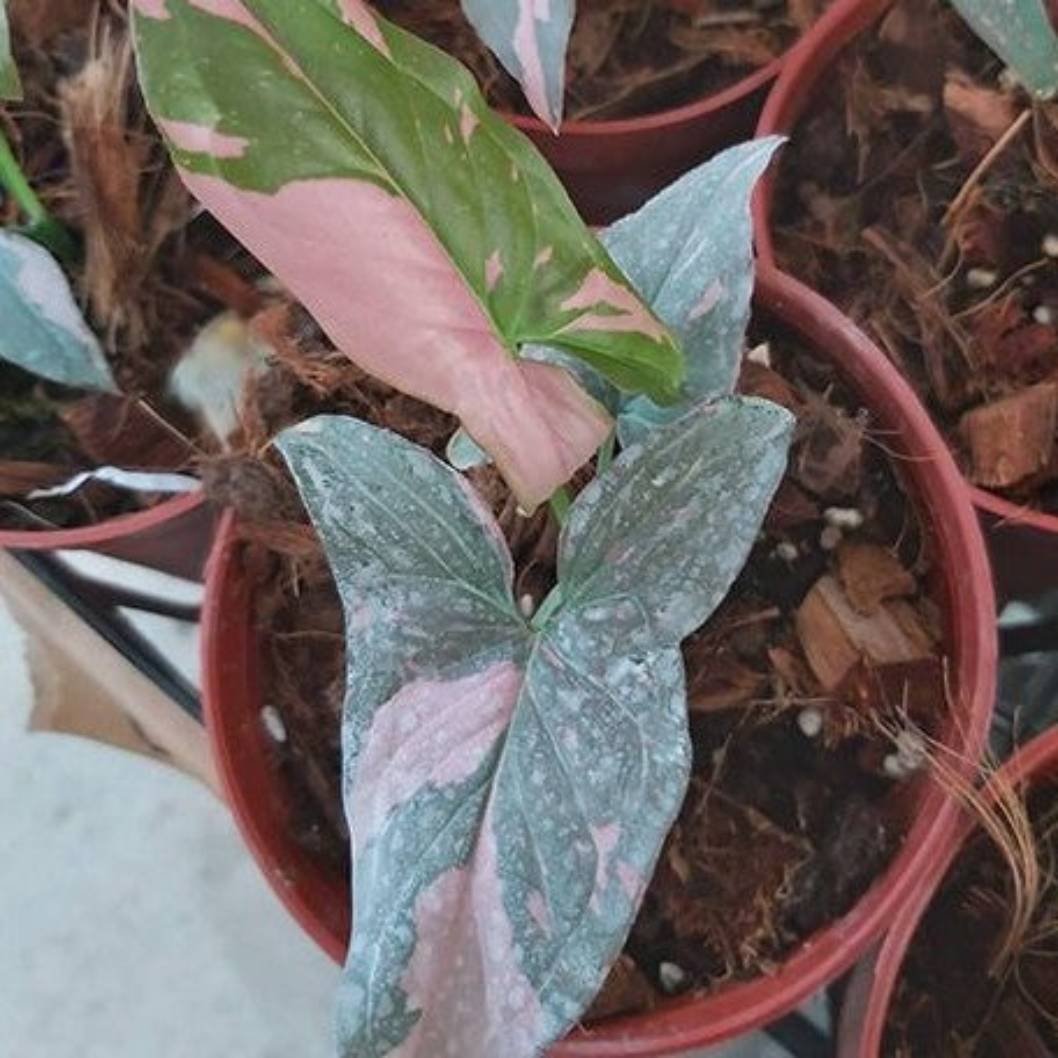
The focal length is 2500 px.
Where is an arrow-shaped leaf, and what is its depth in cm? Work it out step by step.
Pixel: (680, 286)
Endpoints: (465, 467), (766, 138)
Apparent size = √((766 - 465)² + (467 - 138)²) = 446 px
Actual size ≈ 6.1 cm
Depth = focal length · actual size / apparent size = 2500 · 6.1 / 446 = 34.2 cm
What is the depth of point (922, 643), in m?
0.38
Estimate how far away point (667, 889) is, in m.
0.38
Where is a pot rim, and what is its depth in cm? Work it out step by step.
Pixel: (662, 114)
Endpoints: (520, 131), (803, 38)
Apparent size = √((803 - 520)² + (131 - 38)²) = 298 px
Actual size ≈ 5.0 cm
Depth = focal length · actual size / apparent size = 2500 · 5.0 / 298 = 41.9 cm
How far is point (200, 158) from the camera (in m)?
0.28
